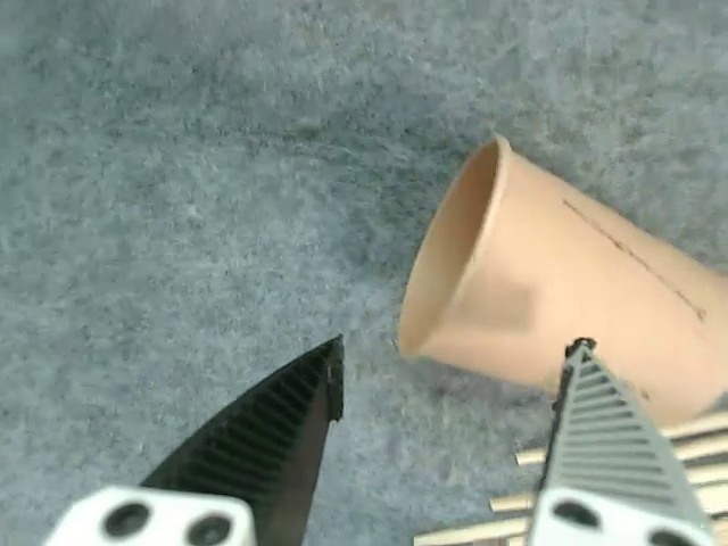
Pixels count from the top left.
The 3D distance between the cup @ (569, 300) and the point at (717, 106) comes to 10.4cm.
The 3D distance between the point at (519, 63) and the point at (174, 482) comes to 17.2cm.
The 3D distance between the point at (680, 373) and the point at (7, 73) comes to 27.2cm.
The 3D distance between the point at (108, 403) and the point at (67, 166) comes to 10.7cm.
Along the camera's viewing axis, the point at (108, 403) is 23.7cm out.
By my estimate, the cup @ (569, 300) is 13.4cm from the camera.
The point at (7, 73) has a depth from the camera of 21.5cm.
